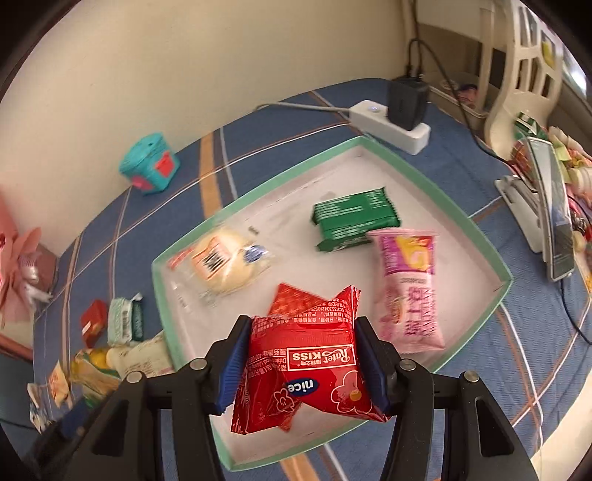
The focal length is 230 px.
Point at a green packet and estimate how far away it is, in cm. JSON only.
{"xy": [352, 218], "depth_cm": 19.4}
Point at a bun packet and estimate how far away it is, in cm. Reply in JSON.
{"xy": [222, 265], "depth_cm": 17.9}
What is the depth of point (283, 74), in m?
0.337
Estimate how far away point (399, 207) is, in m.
0.221
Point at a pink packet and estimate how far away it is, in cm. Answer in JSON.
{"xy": [409, 289], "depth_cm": 14.6}
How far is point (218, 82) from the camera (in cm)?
30.8
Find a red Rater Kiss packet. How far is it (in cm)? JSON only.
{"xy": [307, 366], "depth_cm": 8.2}
